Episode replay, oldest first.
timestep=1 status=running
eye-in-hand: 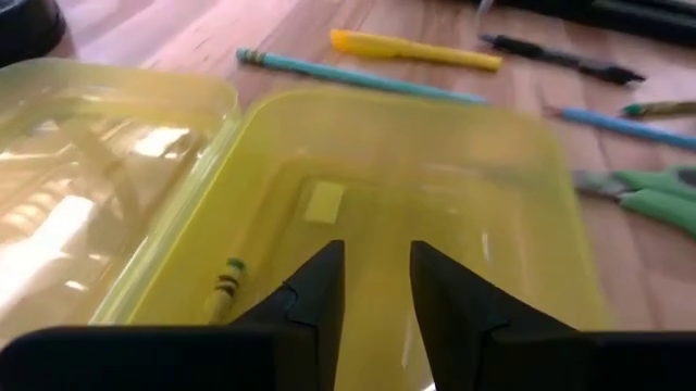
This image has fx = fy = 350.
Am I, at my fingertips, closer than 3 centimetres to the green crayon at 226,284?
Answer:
no
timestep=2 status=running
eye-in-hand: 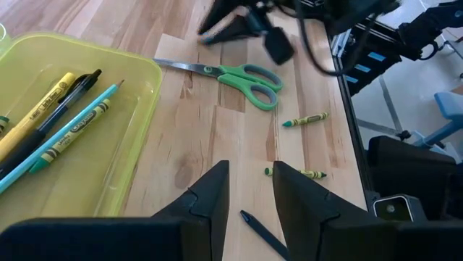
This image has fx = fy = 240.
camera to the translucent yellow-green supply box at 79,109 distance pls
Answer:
approximately 24.1 centimetres
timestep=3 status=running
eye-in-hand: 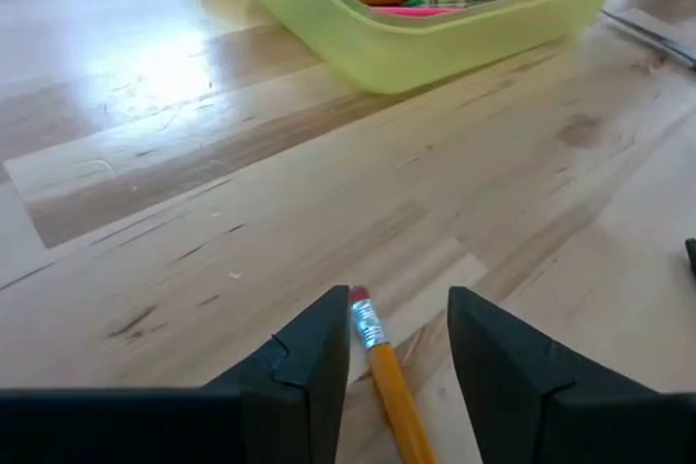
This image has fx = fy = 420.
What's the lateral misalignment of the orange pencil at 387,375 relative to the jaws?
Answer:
left 0.4 centimetres
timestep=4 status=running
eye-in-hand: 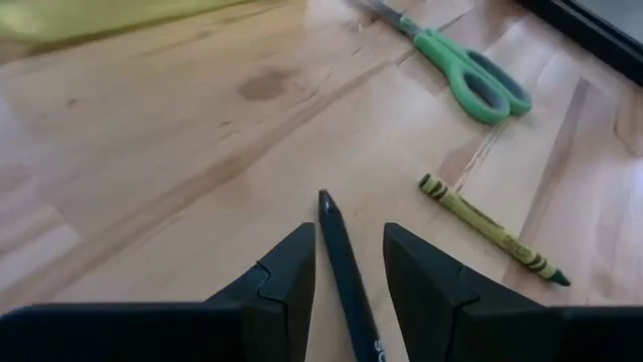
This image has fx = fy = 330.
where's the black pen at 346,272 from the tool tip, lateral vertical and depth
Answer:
left 0.1 centimetres / down 2.3 centimetres / forward 1.5 centimetres
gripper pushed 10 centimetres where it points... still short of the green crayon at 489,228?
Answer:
no
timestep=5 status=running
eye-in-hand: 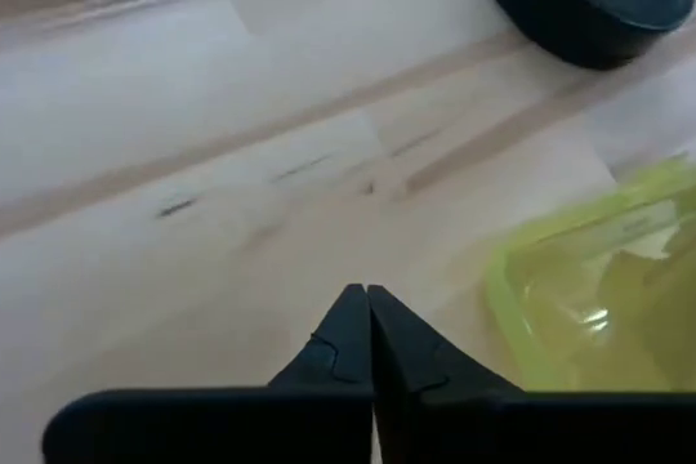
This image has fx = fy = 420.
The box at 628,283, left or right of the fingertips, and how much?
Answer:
right 12.6 centimetres
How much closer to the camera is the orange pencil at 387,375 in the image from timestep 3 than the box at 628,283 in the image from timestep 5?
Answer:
7.1 centimetres
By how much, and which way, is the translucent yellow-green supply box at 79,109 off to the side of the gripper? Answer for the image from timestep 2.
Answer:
left 17.0 centimetres
